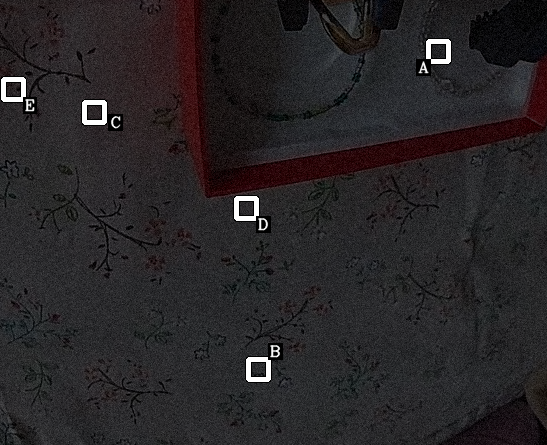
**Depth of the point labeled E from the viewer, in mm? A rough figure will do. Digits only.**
157

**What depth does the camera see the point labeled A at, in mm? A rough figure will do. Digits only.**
179

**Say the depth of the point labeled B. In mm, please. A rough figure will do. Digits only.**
292

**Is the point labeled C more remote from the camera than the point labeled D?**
nope

